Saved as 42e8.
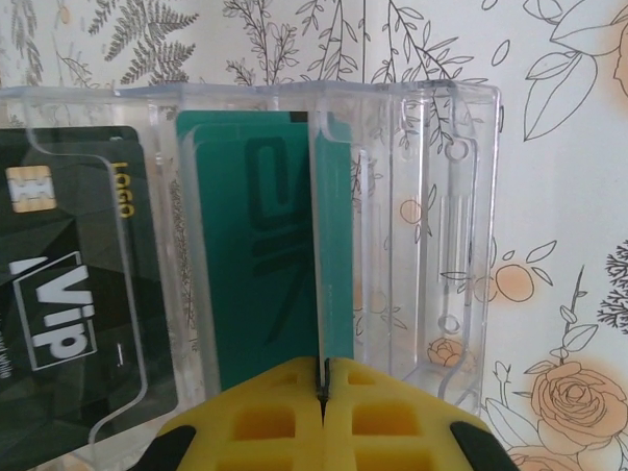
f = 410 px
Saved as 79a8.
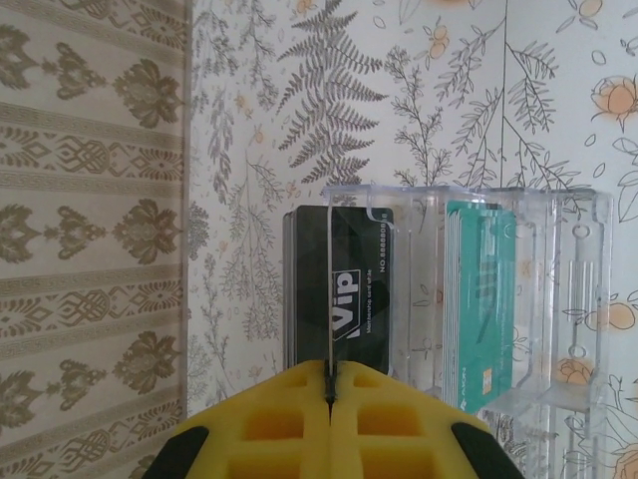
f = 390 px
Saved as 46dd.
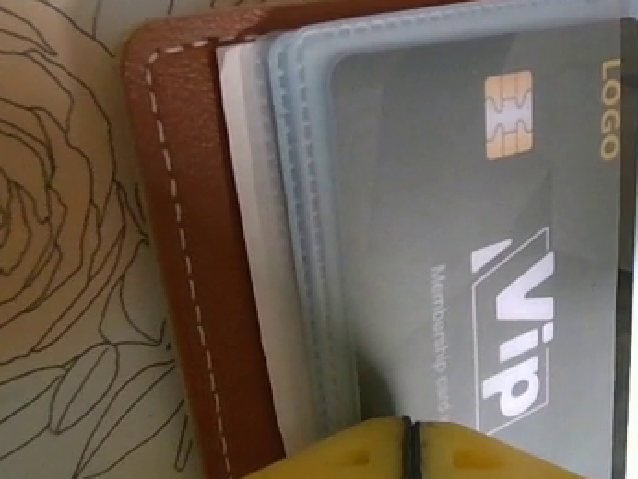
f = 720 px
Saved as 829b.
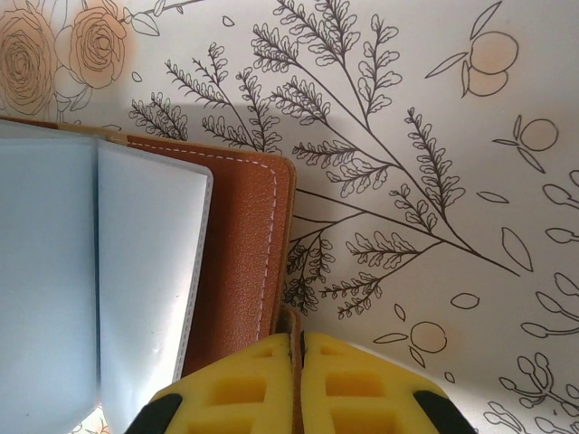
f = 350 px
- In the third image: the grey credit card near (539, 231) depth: 10.1 cm
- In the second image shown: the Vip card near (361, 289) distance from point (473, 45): 16.1 cm
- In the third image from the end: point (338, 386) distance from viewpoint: 7.7 cm
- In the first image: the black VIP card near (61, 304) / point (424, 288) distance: 11.4 cm
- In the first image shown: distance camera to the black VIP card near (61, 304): 10.3 cm
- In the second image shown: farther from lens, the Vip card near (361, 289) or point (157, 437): point (157, 437)
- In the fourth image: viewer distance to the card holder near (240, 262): 9.5 cm
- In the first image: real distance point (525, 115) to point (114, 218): 12.0 cm
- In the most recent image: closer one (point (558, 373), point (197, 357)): point (558, 373)
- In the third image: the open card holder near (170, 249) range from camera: 8.1 cm
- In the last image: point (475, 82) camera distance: 7.8 cm
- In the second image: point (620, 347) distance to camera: 18.6 cm
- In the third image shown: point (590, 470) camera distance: 12.2 cm
